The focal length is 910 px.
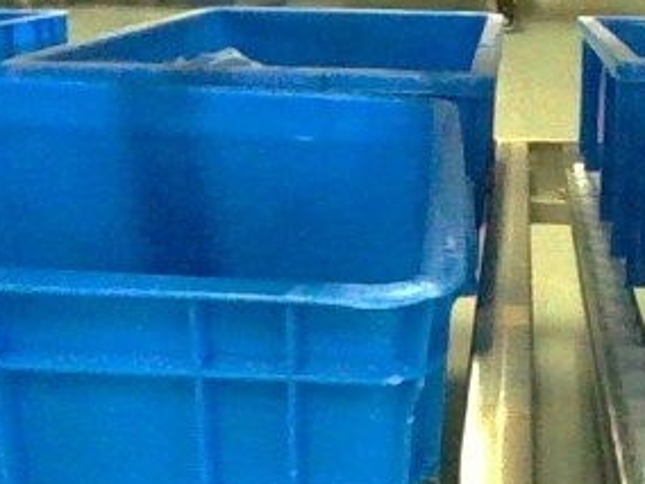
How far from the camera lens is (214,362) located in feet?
0.928

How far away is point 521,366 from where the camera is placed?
55.5 centimetres

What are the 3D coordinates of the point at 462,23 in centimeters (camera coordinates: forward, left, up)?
(106.4, -16.3, 25.3)

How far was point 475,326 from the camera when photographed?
1.938 feet

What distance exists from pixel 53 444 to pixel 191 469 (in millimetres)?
43

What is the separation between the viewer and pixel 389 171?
0.583 meters

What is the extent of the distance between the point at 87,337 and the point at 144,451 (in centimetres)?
4.2

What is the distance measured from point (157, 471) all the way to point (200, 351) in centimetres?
4.9

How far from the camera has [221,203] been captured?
60.9cm

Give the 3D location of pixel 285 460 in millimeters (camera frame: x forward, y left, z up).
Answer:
(293, 11, -70)

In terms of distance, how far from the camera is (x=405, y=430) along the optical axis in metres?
0.290

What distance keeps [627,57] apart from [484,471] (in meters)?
0.349

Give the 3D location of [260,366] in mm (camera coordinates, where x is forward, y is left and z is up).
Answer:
(280, 18, -38)

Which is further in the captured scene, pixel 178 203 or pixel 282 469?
pixel 178 203

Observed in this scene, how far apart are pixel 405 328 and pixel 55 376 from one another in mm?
107

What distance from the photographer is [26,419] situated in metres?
0.299

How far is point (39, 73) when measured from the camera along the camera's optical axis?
609 millimetres

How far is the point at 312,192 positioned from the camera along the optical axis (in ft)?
1.957

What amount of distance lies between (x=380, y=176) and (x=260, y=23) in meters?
0.566
